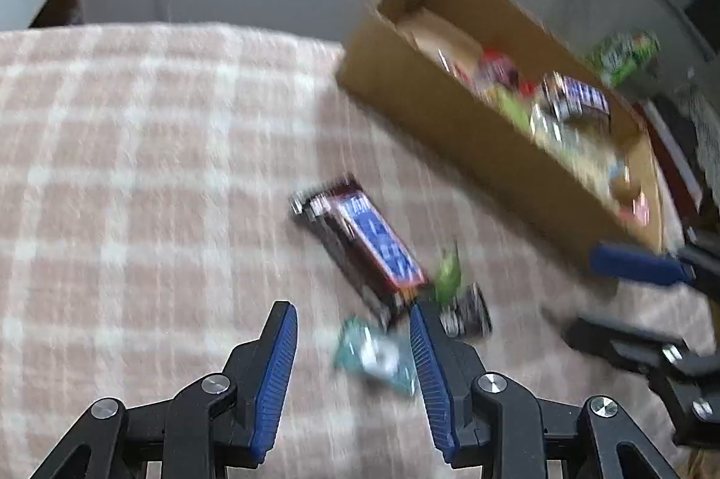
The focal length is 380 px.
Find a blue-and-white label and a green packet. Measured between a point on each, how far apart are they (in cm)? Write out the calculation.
Blue-and-white label: pixel (355, 208), depth: about 18.0 cm
Green packet: pixel (369, 350), depth: about 16.7 cm
Difference in the image plane: about 6.5 cm
Depth difference = 18.0 - 16.7 = 1.3 cm
Total distance = sqrt(difference in the image plane^2 + depth difference^2) = sqrt(6.5^2 + 1.3^2) = 6.6 cm
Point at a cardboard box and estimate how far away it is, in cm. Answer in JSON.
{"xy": [434, 5], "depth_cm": 31.1}
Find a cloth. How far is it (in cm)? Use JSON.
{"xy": [81, 228], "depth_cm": 14.2}
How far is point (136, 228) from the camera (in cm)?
15.4
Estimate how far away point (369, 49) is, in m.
0.202
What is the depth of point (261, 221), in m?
0.179
